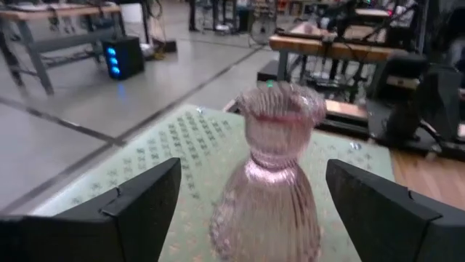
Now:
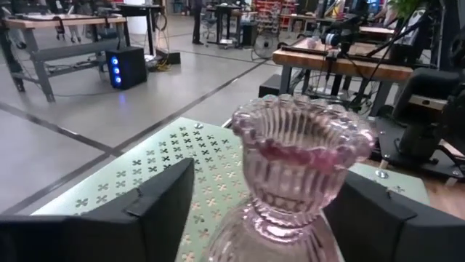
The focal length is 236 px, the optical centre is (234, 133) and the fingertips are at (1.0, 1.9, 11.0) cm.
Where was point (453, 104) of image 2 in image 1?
[422, 82]
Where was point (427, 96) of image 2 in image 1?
[402, 76]
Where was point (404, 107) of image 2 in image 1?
[382, 87]
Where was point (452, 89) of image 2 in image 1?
[422, 68]
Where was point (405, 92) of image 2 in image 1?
[382, 74]
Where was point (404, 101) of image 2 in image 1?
[382, 82]
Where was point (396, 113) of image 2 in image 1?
[376, 94]
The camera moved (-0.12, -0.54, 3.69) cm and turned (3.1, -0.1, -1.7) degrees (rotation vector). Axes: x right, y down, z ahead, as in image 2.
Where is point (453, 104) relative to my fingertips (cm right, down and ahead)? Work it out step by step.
In image 1: (422, 82)
Lens distortion: small
Corrected for the turn = (422, 82) rotated by (-3.1, 0.1, 1.7) degrees = (422, 101)
Disparity in x = 422 - 453 = -31 px
Pixels from centre = 422 - 234 = 188 px
Depth = (focal length × move right - pixels from centre × move ahead) / disparity = (236 × (-0.12) - 188 × 3.69) / (-31) = (-28.32 - 693.72) / (-31) = -722.04 / (-31) = 23.3 cm
Right of the camera ≈ 21.9 cm
Down from the camera ≈ -2.9 cm
From the fingertips = (right, down, depth) - fingertips = (21.9, -2.9, 23.3) - (1.0, 1.9, 11.0) = (20.9, -4.8, 12.3) cm
Between the fingers? no
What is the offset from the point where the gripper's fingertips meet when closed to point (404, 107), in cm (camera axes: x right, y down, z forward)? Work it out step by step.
In image 1: (382, 87)
Lens distortion: small
Corrected for the turn = (382, 87) rotated by (-3.1, 0.1, 1.7) degrees = (382, 104)
Disparity in x = 382 - 404 = -22 px
Pixels from centre = 382 - 234 = 148 px
Depth = (focal length × move right - pixels from centre × move ahead) / disparity = (236 × (-0.12) - 148 × 3.69) / (-22) = (-28.32 - 546.12) / (-22) = -574.44 / (-22) = 26.1 cm
Right of the camera ≈ 19.1 cm
Down from the camera ≈ -2.9 cm
From the fingertips = (right, down, depth) - fingertips = (19.1, -2.9, 26.1) - (1.0, 1.9, 11.0) = (18.1, -4.8, 15.1) cm
Between the fingers? no
